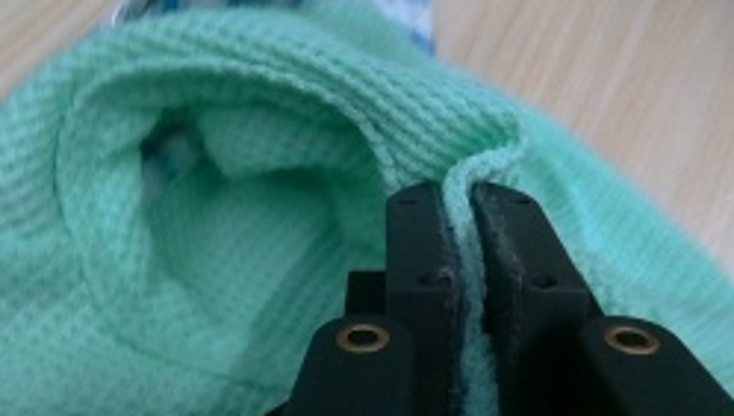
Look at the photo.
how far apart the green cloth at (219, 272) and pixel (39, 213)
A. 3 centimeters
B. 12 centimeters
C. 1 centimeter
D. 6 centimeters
A. 3 centimeters
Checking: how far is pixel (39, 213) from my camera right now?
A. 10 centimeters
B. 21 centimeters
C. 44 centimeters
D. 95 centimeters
A. 10 centimeters
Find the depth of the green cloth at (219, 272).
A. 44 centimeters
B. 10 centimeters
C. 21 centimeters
B. 10 centimeters
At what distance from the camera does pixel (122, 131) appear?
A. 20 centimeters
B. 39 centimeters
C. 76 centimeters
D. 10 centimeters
D. 10 centimeters
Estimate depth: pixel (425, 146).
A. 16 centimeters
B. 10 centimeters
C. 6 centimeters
B. 10 centimeters
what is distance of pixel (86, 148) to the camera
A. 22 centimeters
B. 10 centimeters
B. 10 centimeters
